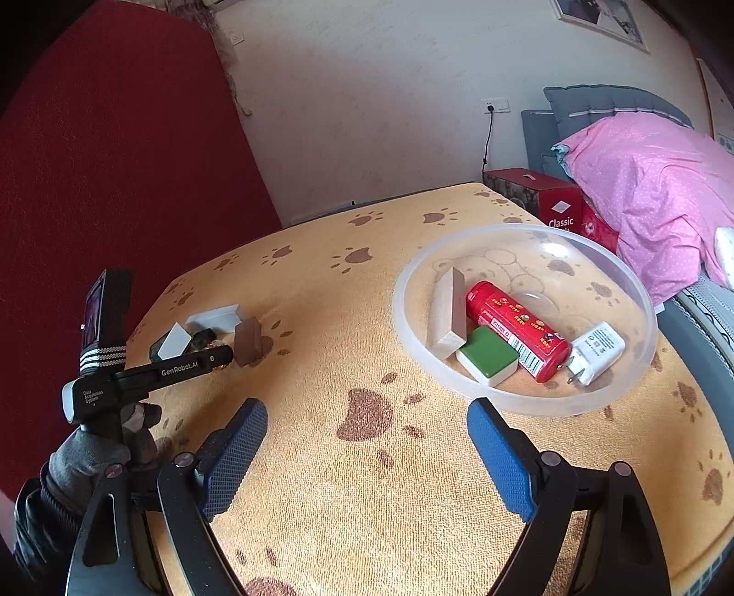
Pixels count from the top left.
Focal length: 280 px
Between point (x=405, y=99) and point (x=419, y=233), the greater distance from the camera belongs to point (x=405, y=99).
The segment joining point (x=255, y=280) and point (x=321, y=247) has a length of 11.5 cm.
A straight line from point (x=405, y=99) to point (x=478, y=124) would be 43.0 cm long.
